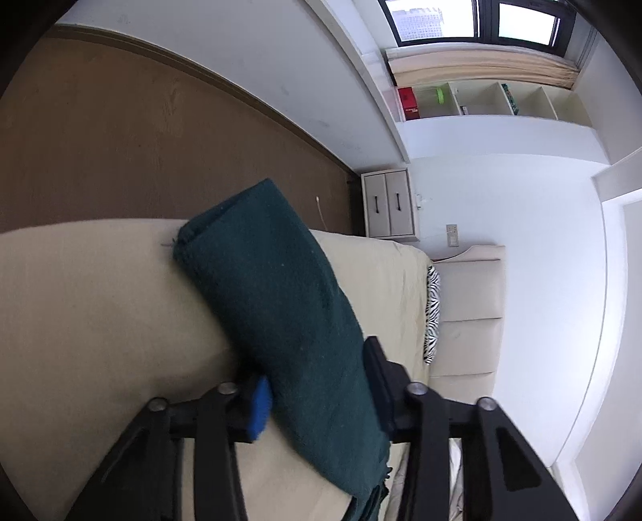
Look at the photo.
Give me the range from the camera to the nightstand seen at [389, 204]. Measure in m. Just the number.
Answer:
1.64
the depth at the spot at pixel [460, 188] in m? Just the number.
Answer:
1.83
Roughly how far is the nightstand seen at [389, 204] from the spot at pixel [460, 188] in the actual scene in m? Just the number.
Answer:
0.83
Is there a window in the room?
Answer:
Yes, there is
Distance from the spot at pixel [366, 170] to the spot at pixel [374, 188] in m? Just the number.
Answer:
0.15
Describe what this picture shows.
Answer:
A gripper's black jaws reach over a bed with a dark green cloth lying on its beige cover, in a white-walled bedroom with a small bedside cabinet and a window.
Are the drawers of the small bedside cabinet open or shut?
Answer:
Shut
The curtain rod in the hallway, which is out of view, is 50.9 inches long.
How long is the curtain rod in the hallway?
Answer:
50.9 inches
